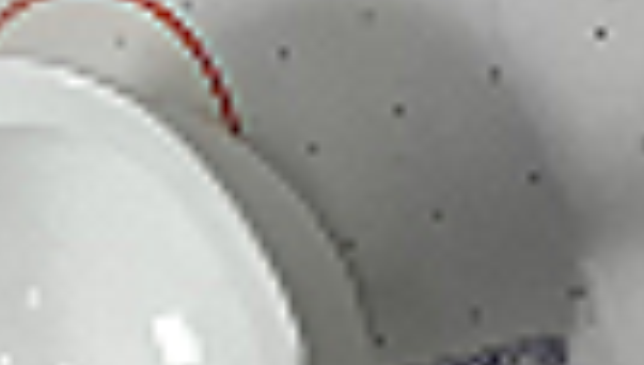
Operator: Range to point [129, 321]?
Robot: 23.8 centimetres.
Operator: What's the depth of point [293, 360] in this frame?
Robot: 16.4 centimetres.
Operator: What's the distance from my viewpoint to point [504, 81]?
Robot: 19.8 centimetres.
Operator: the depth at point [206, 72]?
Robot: 24.3 centimetres.
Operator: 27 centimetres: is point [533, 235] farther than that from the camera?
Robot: No.
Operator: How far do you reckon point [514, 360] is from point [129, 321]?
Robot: 10.0 centimetres.
